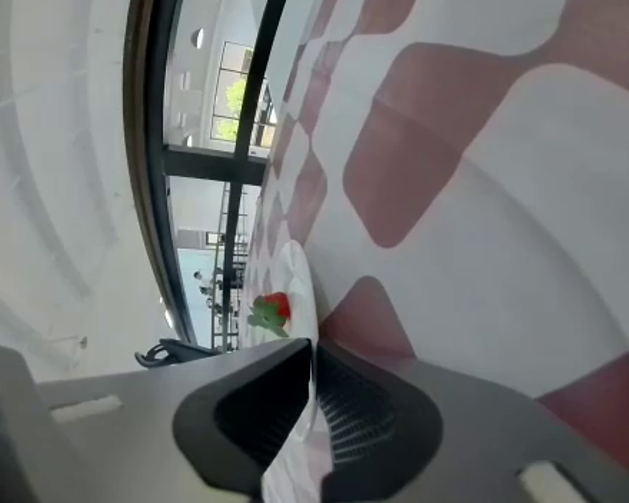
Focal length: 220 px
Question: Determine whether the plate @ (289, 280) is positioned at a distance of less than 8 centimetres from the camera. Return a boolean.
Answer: False

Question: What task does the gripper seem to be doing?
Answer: Gripping a plate's edge

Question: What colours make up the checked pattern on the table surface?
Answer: The pattern is dull red and white.

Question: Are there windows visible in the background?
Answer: Yes, there are

